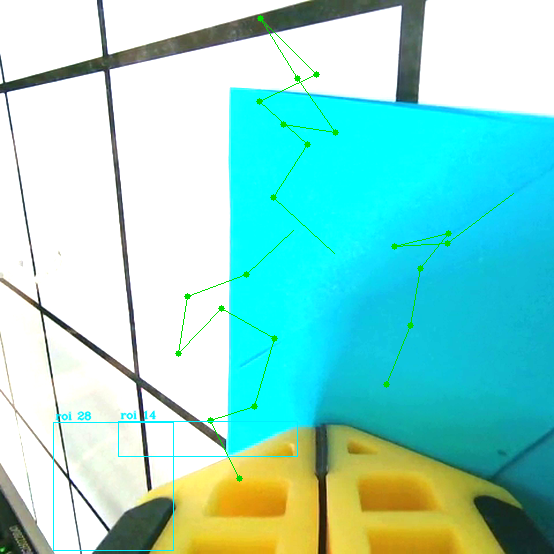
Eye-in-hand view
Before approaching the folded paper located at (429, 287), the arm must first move 0.6 inches right and 1.6 inches up.
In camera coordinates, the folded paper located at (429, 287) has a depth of 2.7 inches.
